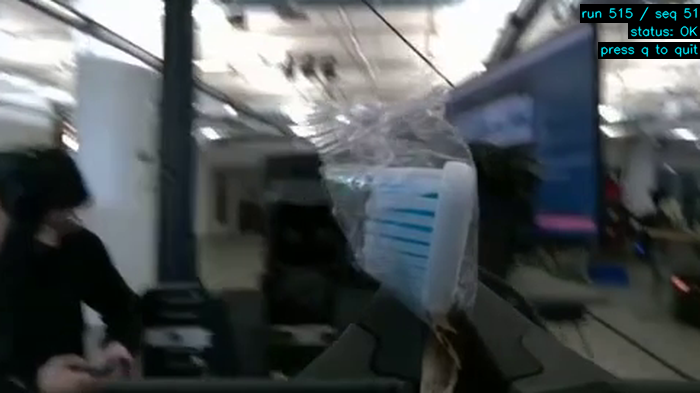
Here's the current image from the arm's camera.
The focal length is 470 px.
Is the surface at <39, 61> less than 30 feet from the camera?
Yes

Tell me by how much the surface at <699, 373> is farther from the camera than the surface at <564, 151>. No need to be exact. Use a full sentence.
With the surface at <564, 151> set to zero depth, the surface at <699, 373> sits at 7 feet.

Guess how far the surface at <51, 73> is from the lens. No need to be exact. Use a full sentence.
The surface at <51, 73> lies at roughly 14 feet from the camera.

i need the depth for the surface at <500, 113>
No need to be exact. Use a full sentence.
Relative to the camera, the surface at <500, 113> sits at a depth of 4 feet.

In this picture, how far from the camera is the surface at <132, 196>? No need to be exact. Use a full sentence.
The surface at <132, 196> is at a depth of 13 feet.

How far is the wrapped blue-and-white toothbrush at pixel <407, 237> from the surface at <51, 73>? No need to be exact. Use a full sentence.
Taking depth into account, the wrapped blue-and-white toothbrush at pixel <407, 237> and the surface at <51, 73> are 17 feet apart.

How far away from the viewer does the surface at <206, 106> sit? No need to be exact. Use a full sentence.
The camera is separated from the surface at <206, 106> by 16 feet.

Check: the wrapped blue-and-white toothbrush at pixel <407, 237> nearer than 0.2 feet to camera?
No

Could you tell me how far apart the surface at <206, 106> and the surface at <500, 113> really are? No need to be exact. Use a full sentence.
As the crow flies, the surface at <206, 106> to the surface at <500, 113> is 14 feet.

